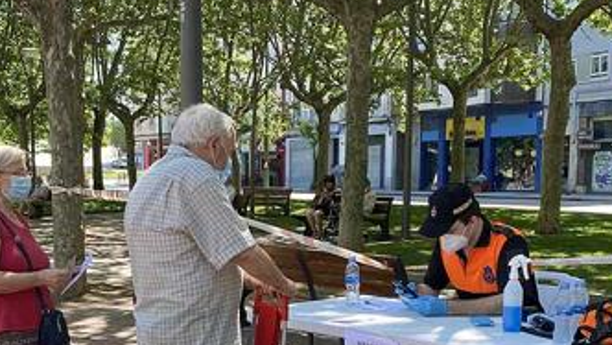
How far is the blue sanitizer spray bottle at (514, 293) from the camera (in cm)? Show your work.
Endpoints: (519, 254), (509, 332)
True size ~ 35.9 cm
Apparent size = sqrt((519 - 509)**2 + (332 - 254)**2) = 79 px
Focal length ~ 950 px
Distance = focal length * true size / apparent size = 950 * 35.9 / 79 = 431.7 cm
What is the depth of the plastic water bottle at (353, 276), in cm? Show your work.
Endpoints: (353, 258), (351, 300)
True size ~ 24.1 cm
Apparent size = sqrt((353 - 351)**2 + (300 - 258)**2) = 42 px
Distance = focal length * true size / apparent size = 950 * 24.1 / 42 = 545.1 cm
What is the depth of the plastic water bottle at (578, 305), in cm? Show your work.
Endpoints: (577, 278), (572, 339)
True size ~ 28.2 cm
Apparent size = sqrt((577 - 572)**2 + (339 - 278)**2) = 61 px
Distance = focal length * true size / apparent size = 950 * 28.2 / 61 = 439.2 cm
